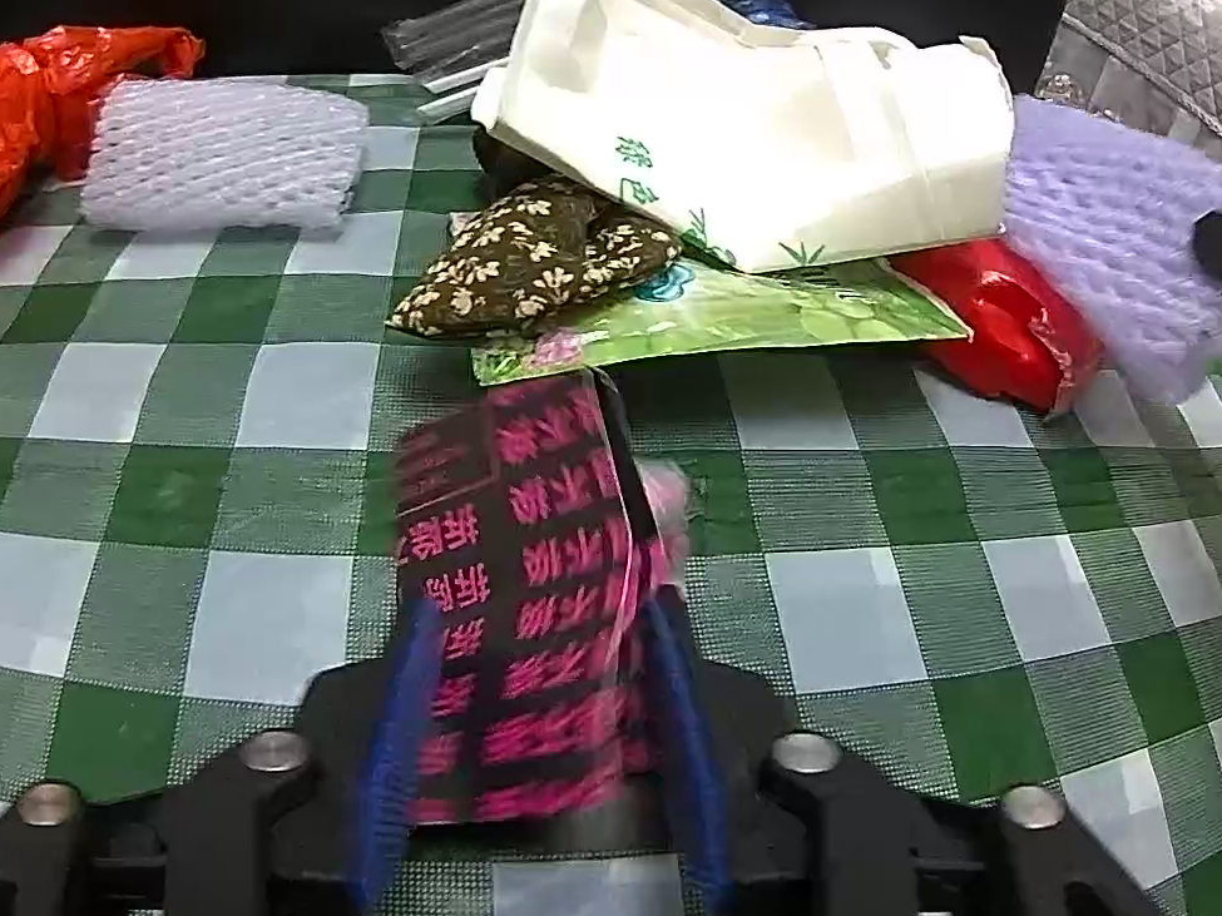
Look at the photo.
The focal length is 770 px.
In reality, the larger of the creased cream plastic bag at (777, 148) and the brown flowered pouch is the creased cream plastic bag.
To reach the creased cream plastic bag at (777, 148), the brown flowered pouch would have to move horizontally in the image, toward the right.
